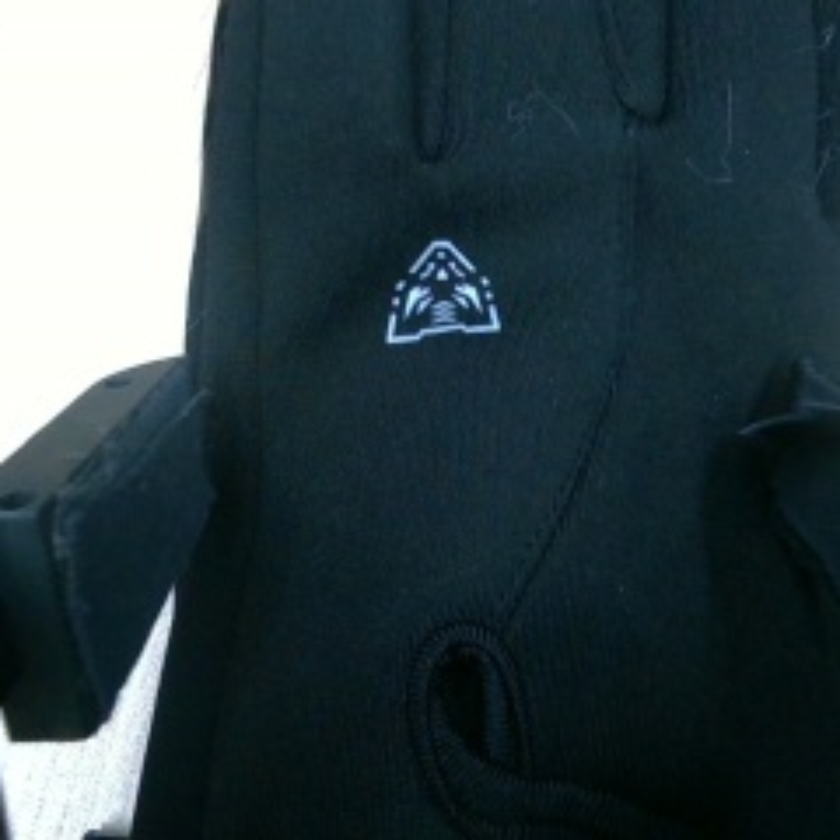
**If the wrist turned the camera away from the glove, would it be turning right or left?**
left

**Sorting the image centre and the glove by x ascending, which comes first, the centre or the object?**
the centre

